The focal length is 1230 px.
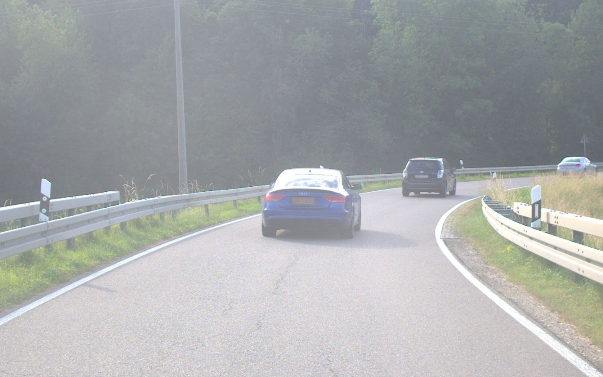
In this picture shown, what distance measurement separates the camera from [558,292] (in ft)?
49.2

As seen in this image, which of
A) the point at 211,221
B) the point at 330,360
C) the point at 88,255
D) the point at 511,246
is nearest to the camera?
the point at 330,360

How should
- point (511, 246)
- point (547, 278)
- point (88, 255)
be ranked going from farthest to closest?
point (511, 246) > point (88, 255) > point (547, 278)

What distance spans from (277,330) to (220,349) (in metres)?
1.23

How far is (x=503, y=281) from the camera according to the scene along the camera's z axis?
17.2m

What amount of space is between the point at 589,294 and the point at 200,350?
5372mm

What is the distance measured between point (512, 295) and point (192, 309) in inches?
171

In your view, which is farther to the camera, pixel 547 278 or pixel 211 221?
pixel 211 221

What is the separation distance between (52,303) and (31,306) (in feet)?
1.59

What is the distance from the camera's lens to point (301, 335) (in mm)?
11630

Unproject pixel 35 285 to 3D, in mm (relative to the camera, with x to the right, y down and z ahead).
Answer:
(-3186, 1149, 14797)

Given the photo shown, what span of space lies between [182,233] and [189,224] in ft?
7.02

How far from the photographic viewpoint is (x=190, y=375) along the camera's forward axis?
954 centimetres

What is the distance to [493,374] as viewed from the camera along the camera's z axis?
9.61m

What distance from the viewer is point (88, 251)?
19.2m

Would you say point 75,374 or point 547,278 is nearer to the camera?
point 75,374

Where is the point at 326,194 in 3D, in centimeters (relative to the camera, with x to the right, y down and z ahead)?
(47, 11, 2309)

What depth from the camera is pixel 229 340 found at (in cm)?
1121

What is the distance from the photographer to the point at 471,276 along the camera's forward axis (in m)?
17.7

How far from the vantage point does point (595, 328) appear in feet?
38.7

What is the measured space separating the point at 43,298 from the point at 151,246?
680 centimetres

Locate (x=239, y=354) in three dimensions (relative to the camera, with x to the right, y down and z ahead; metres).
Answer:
(-0.53, 1.40, 10.55)

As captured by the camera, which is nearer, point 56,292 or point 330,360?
point 330,360
